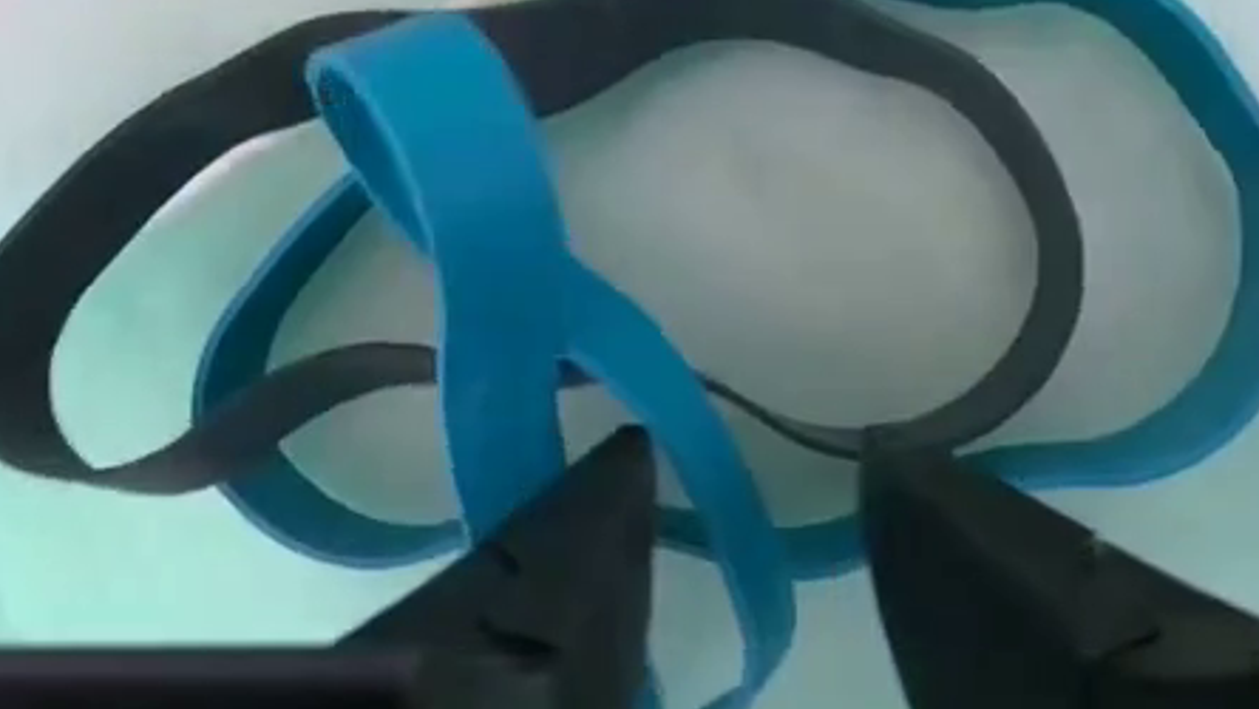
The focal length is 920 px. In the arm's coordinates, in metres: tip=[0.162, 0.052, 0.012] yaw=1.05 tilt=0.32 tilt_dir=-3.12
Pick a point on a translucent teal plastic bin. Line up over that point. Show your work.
Translucent teal plastic bin: pixel (789, 202)
Spot straight below the gripper: (758, 455)
Gap right in the image ≈ 0.003 m
Gap up in the image ≈ 0.031 m
Image right, in the arm's axes = (cos(yaw), sin(yaw)) = (cos(1.05), sin(1.05)) = (0.498, 0.867)
Image up, in the arm's axes = (-sin(yaw), cos(yaw)) = (-0.867, 0.498)
Move = gap right · image right + gap up · image up = 0.003 · (0.498, 0.867) + 0.031 · (-0.867, 0.498) = (-0.025, 0.018) m
New position = tip + move = (0.162, 0.052) + (-0.025, 0.018) = (0.137, 0.070) m
Length of the move = √((-0.025)² + 0.018²) = 0.031 m
Lined up already (within 0.02 m)? 0.031 ≥ 0.02, so no
